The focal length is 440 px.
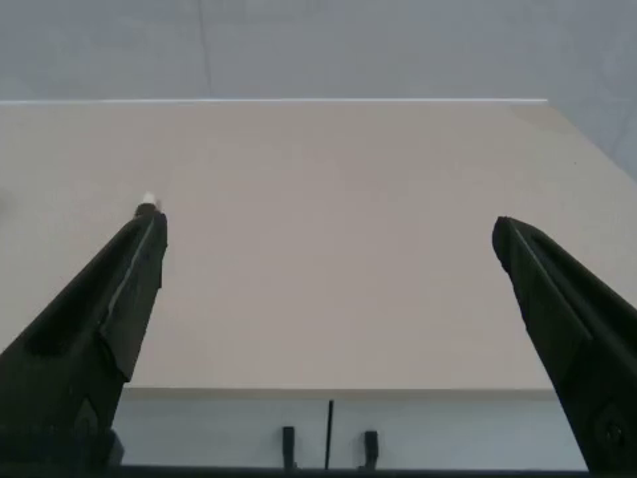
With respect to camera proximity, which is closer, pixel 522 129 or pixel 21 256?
pixel 21 256

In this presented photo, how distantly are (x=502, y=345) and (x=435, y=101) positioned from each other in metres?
0.588

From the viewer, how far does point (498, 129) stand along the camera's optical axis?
781 mm

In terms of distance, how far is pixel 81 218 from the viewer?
1.785 feet

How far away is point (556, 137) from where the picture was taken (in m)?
0.760

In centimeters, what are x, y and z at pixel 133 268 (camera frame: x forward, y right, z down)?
(9.8, -4.3, 0.7)

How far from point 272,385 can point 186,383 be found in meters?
0.077

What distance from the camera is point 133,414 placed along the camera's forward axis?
0.407m

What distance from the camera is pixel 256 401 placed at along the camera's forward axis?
406 mm

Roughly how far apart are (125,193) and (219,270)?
8.37 inches

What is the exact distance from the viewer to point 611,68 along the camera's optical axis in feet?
2.764

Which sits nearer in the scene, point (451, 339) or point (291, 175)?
point (451, 339)

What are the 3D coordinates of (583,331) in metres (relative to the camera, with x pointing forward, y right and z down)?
(0.087, 0.052, 0.018)

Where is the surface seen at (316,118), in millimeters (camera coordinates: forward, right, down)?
(797, -5, -222)

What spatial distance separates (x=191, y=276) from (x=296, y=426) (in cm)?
19.6

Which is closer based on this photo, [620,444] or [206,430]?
[620,444]

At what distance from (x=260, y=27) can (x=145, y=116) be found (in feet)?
0.870

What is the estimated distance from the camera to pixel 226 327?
0.428m

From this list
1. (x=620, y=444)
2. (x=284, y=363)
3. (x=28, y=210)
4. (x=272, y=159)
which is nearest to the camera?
(x=620, y=444)

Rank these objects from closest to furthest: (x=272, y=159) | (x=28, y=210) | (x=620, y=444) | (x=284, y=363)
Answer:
(x=620, y=444)
(x=284, y=363)
(x=28, y=210)
(x=272, y=159)

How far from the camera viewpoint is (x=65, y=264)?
0.476 meters

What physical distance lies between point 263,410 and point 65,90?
75.3 centimetres

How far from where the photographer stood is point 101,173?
0.627 m
